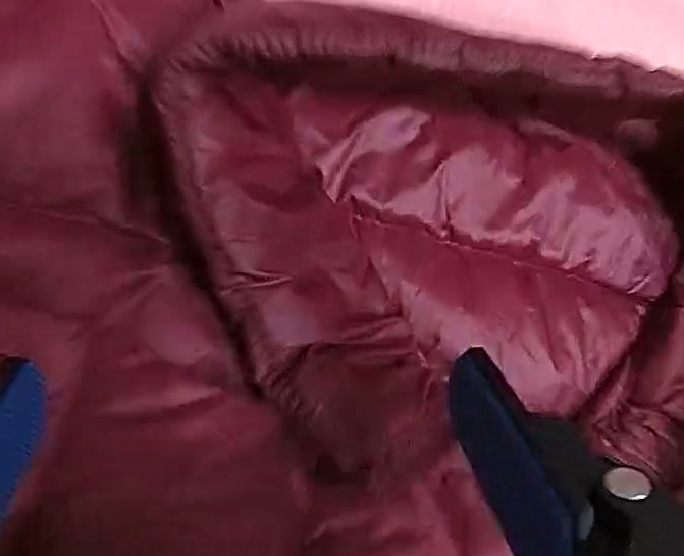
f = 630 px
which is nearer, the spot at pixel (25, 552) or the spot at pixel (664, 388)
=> The spot at pixel (25, 552)
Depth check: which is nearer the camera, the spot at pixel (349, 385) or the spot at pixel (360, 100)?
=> The spot at pixel (349, 385)
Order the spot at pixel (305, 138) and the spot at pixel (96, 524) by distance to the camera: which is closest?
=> The spot at pixel (96, 524)
